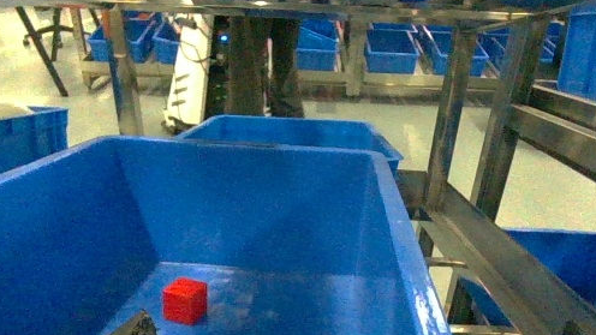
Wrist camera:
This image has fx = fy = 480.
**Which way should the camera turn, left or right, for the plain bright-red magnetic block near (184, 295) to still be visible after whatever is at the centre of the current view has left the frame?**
Left.

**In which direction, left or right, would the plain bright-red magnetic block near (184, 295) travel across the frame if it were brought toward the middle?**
Right.

